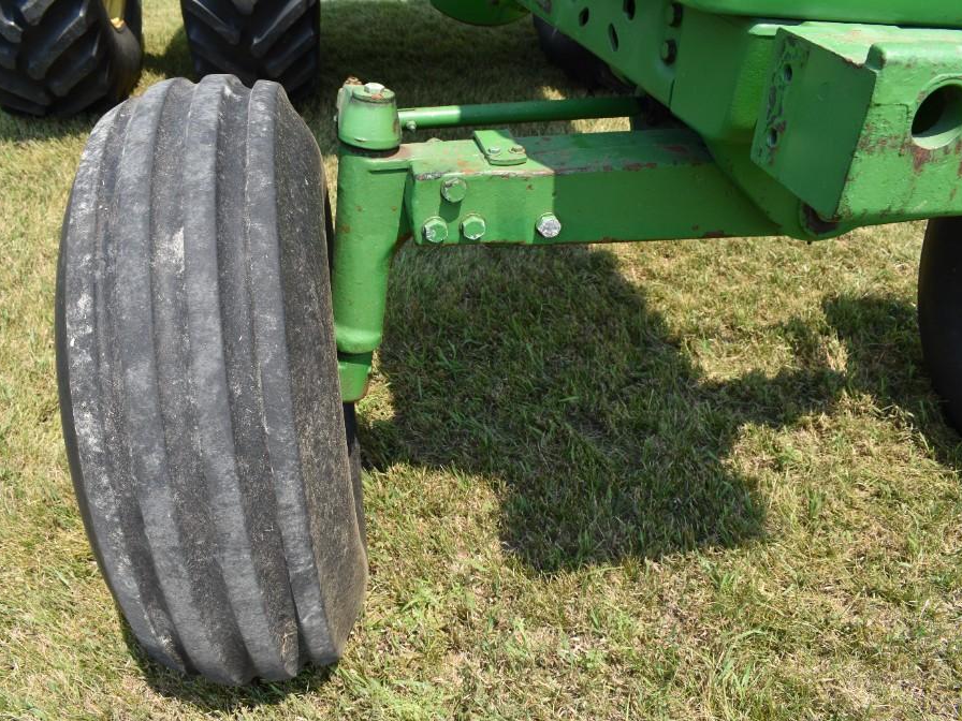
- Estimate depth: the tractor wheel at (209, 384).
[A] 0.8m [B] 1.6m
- B
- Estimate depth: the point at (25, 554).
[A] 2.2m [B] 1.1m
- A
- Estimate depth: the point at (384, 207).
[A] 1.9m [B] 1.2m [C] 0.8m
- A
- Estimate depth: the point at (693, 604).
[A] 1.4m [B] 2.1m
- B
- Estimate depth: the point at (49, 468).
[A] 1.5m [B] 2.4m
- B
